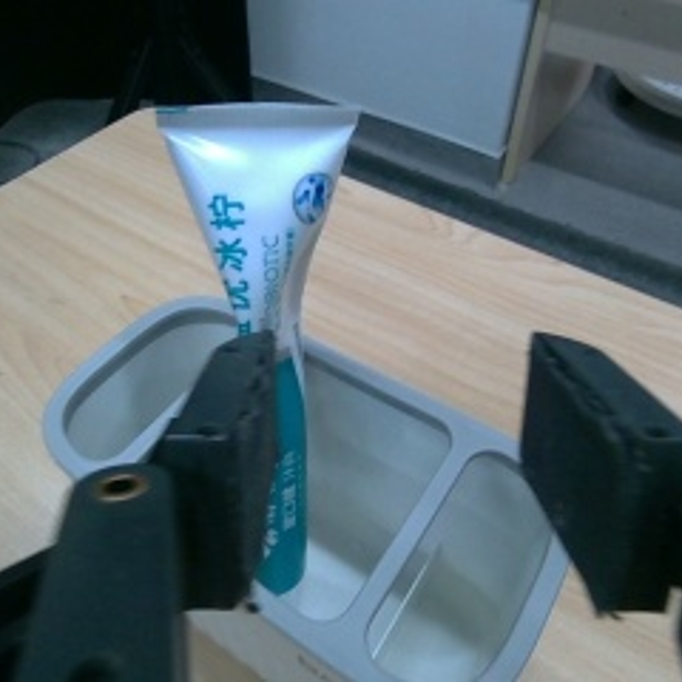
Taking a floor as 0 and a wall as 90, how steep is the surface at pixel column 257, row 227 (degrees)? About 61°.
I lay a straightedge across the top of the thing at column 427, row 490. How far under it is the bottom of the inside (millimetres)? About 114 mm.
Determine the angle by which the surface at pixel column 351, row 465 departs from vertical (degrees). About 6°.
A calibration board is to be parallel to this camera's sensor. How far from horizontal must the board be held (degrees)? About 42°.
